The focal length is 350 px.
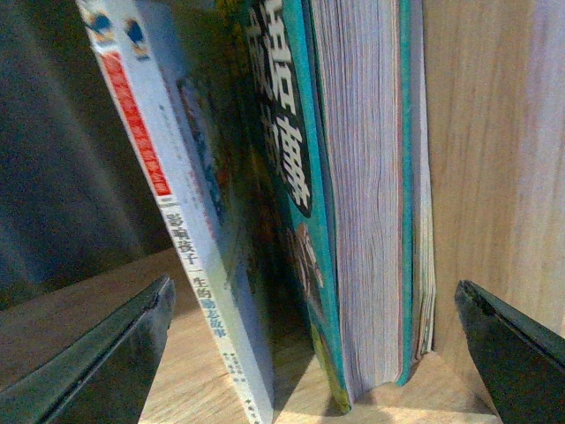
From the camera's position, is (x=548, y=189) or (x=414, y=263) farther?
(x=414, y=263)

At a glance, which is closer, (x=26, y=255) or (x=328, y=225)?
(x=328, y=225)

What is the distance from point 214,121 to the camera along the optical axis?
18.0cm

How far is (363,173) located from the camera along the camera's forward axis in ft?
0.458

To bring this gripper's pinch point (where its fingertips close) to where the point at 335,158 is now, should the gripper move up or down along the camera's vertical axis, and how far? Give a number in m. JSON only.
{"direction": "up", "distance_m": 0.043}

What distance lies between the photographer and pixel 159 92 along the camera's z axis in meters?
0.120

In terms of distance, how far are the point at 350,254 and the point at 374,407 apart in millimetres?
99

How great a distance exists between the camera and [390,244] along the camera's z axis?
15.9 cm

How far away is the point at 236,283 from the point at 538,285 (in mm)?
130

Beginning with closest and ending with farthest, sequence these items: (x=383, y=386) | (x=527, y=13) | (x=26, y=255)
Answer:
1. (x=527, y=13)
2. (x=383, y=386)
3. (x=26, y=255)

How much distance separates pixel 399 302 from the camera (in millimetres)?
175

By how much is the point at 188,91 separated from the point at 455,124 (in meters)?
0.107

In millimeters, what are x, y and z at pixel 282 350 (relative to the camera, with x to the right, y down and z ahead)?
(1, 93, 245)

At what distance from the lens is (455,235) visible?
6.09 inches

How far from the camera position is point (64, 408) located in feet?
0.192

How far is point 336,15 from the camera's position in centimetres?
11.2

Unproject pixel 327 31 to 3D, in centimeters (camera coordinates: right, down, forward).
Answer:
(1.5, -6.0, 11.3)

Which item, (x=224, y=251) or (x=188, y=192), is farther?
(x=224, y=251)

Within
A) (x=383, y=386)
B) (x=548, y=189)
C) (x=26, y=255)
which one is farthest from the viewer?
(x=26, y=255)

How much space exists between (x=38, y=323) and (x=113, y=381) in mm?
361

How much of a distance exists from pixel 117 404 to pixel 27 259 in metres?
0.513

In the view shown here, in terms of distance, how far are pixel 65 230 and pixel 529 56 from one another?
0.534 m

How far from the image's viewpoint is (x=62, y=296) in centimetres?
39.2

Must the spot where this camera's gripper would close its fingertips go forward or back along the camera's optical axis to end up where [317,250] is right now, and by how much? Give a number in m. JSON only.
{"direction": "forward", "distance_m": 0.054}

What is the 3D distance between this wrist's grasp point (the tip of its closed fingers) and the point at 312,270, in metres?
0.076

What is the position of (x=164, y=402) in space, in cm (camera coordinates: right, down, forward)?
(-7.7, 12.2, 22.8)

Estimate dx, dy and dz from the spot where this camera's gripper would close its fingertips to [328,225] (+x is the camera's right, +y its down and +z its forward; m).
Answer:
(0.010, -0.018, 0.041)
